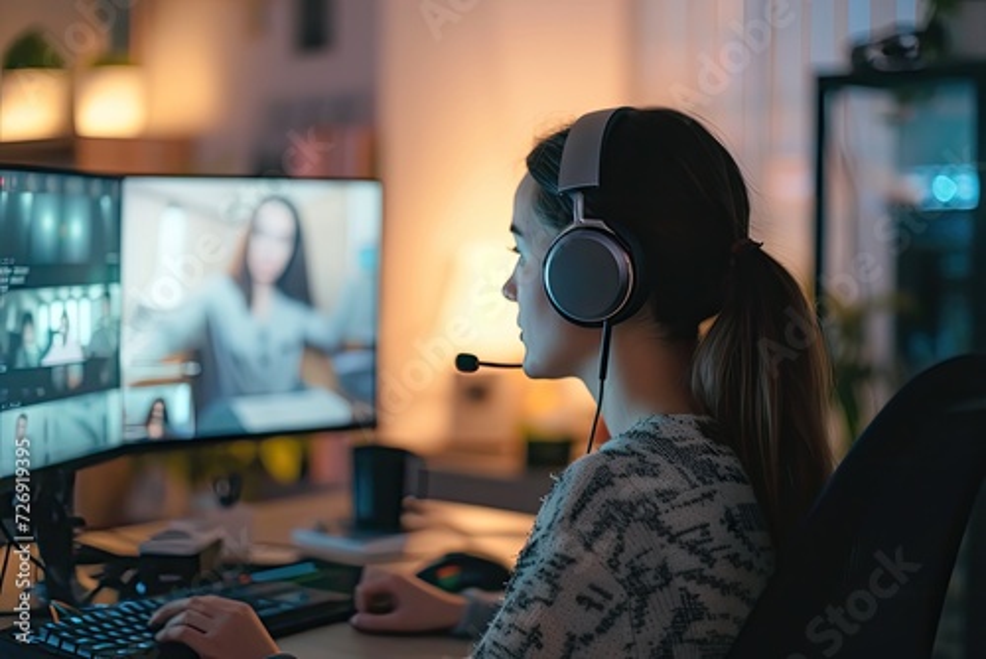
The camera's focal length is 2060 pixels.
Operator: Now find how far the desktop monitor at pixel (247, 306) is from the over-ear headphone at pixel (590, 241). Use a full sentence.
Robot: The distance separating the over-ear headphone at pixel (590, 241) and the desktop monitor at pixel (247, 306) is roughly 0.72 m.
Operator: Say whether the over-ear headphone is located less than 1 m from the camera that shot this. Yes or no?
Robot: no
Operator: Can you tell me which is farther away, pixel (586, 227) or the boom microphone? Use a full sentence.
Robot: Of pixel (586, 227) and the boom microphone, the more remote from the camera is the boom microphone.
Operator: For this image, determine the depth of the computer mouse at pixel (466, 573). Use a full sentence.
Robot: The distance between the lens and the computer mouse at pixel (466, 573) is 2.39 m.
